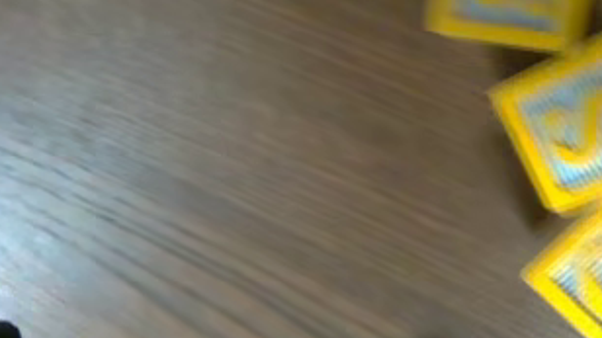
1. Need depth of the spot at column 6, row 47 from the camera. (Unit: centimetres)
22.3
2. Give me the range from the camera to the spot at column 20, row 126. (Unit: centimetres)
22.7
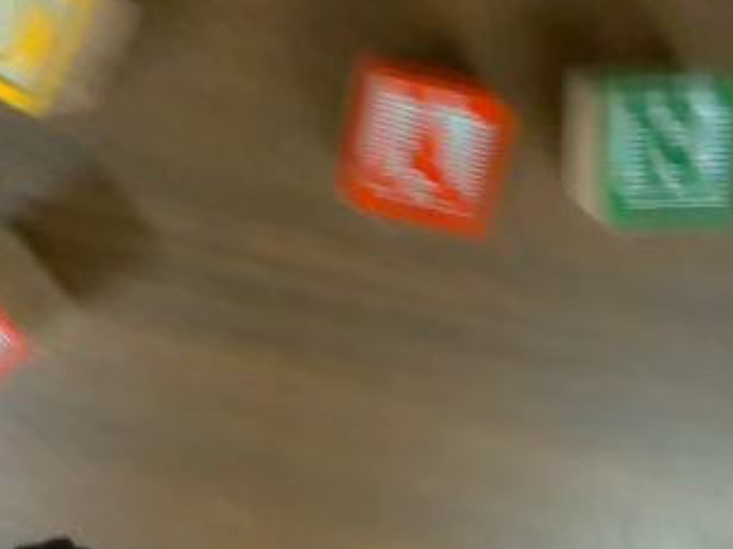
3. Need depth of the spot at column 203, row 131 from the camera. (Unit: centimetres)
19.9
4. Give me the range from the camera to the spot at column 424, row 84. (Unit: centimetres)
16.4
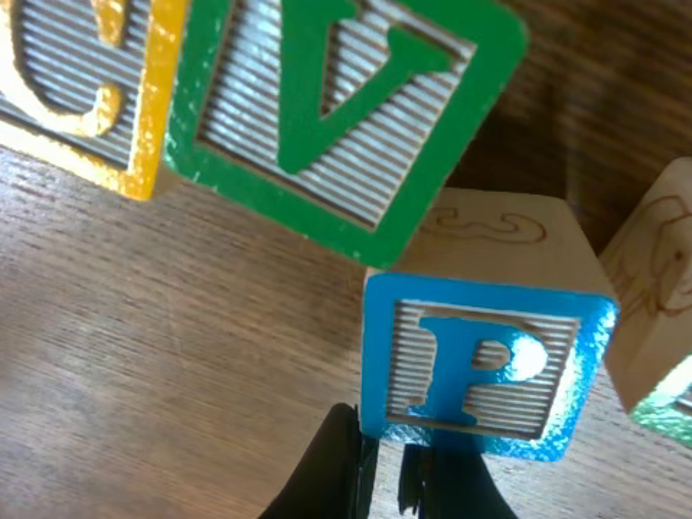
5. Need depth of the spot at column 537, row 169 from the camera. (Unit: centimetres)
7.6
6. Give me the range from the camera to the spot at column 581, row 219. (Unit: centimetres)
7.9
